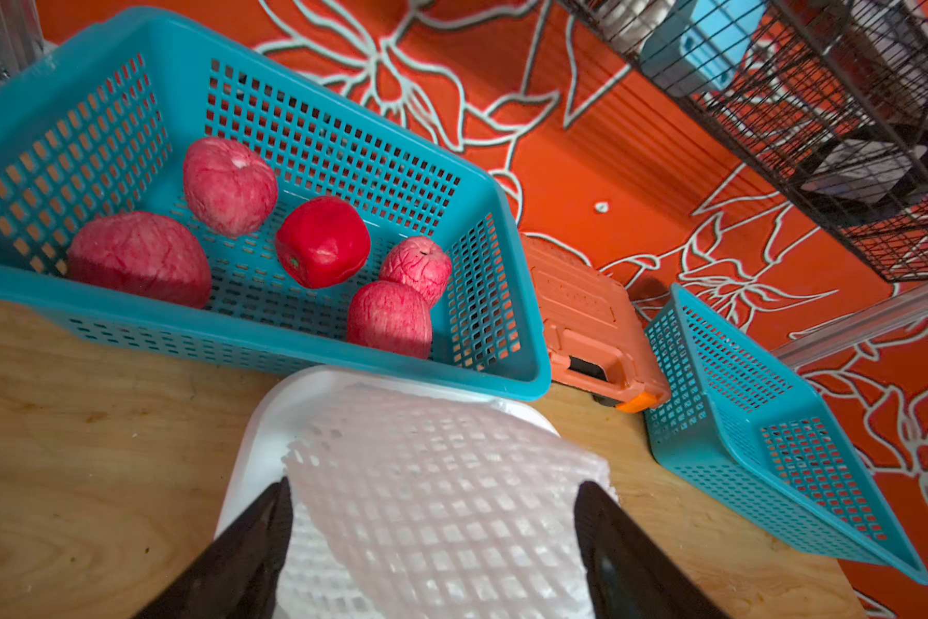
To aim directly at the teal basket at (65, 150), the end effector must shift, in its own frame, up.
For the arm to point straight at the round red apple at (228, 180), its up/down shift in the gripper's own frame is 45 millimetres up.
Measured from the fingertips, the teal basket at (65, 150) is 278 millimetres away.
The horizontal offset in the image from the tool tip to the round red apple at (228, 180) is 158 millimetres left.
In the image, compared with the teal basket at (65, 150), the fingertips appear lower.
